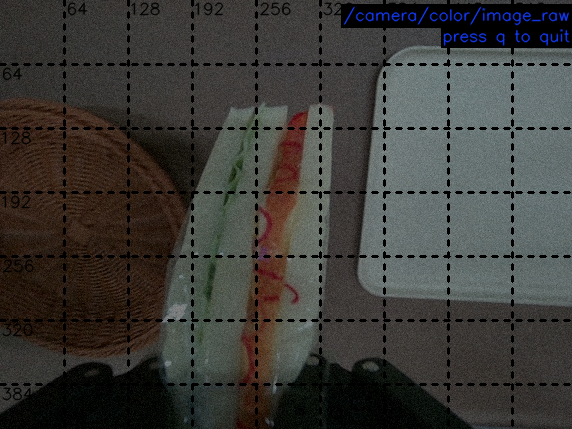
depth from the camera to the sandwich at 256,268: 0.11 m.
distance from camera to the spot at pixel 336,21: 0.32 m.
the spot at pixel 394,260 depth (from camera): 0.40 m.
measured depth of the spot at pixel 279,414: 0.08 m.
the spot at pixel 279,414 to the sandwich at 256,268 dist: 0.04 m.
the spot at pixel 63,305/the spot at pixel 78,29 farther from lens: The spot at pixel 63,305.
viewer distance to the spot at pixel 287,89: 0.35 m.
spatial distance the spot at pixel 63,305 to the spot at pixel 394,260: 0.42 m.
